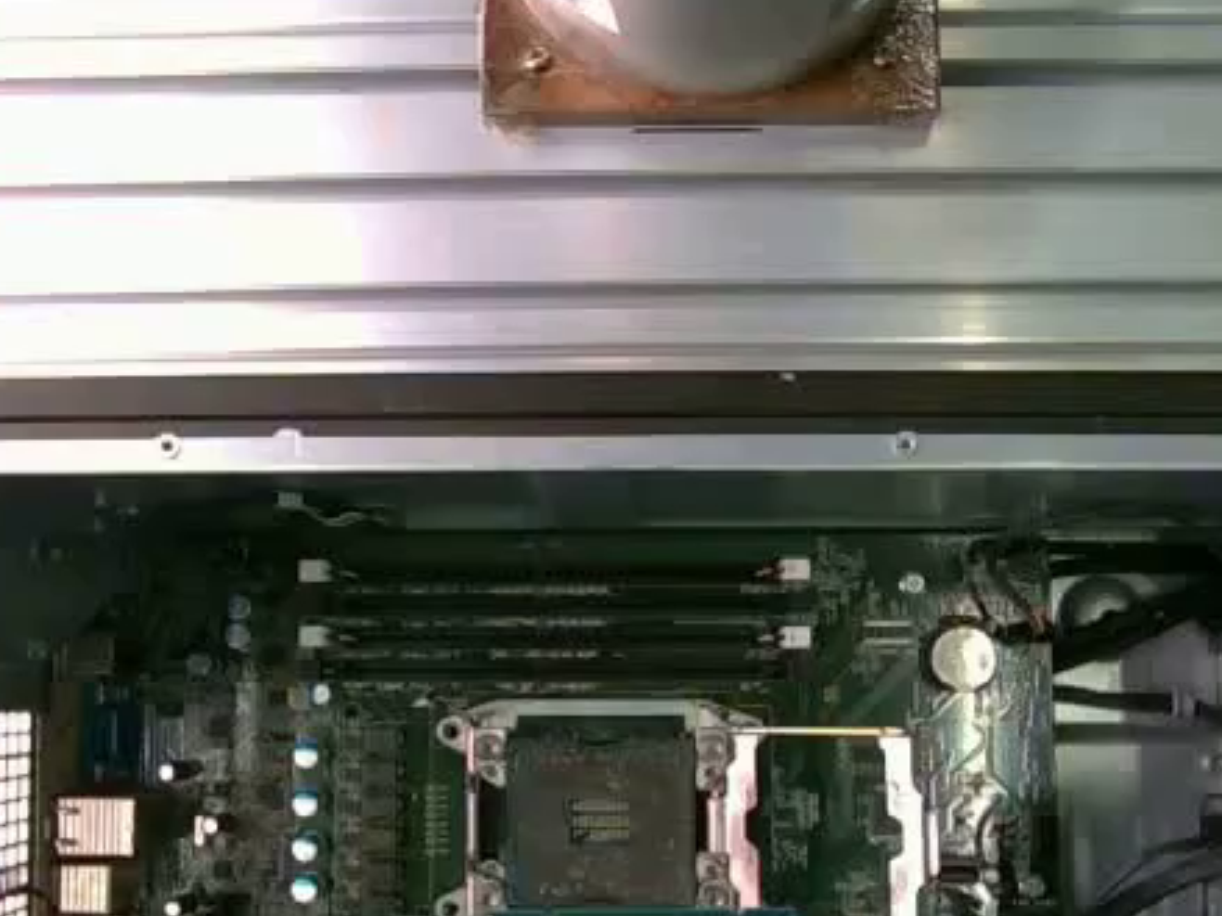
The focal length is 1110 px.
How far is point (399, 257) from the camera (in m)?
0.384
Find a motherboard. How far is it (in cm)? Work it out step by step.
Position in the image: (402, 733)
Endpoints: (169, 831), (1051, 815)
Size in pixels = √((1051 − 169)² + (831 − 815)²) = 882 px
Real size ≈ 27.7 cm
Distance from the camera = focal length × real size ÷ size in pixels = 1110 × 27.7 ÷ 882 = 34.9 cm
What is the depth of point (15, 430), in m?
0.207
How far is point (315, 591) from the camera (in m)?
0.339
